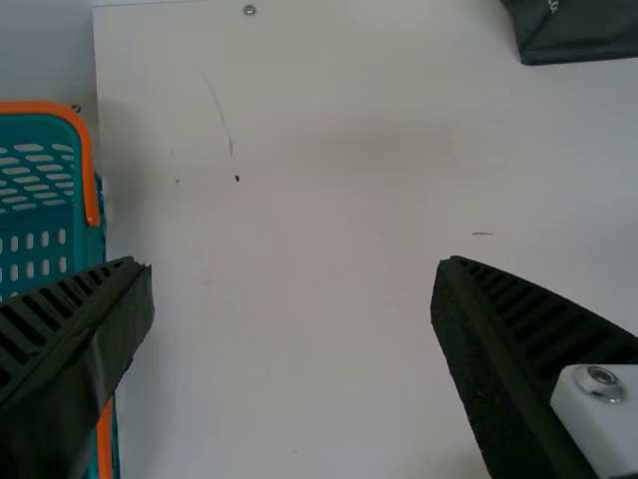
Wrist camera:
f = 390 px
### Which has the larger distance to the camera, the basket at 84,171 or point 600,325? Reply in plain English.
Out of the basket at 84,171 and point 600,325, the one further from the camera is the basket at 84,171.

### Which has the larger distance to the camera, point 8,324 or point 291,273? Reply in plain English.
Out of point 8,324 and point 291,273, the one further from the camera is point 291,273.

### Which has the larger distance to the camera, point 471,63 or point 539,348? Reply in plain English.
Out of point 471,63 and point 539,348, the one further from the camera is point 471,63.

